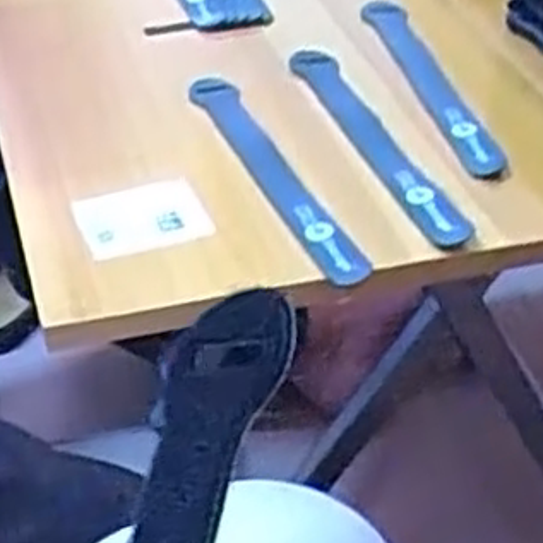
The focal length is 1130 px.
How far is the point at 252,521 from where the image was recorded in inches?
17.24

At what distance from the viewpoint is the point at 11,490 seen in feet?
2.280

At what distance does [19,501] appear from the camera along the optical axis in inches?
27.55

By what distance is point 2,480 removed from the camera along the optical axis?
693 millimetres

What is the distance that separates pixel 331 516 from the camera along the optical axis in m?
0.459

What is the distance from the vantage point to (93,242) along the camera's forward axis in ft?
1.741
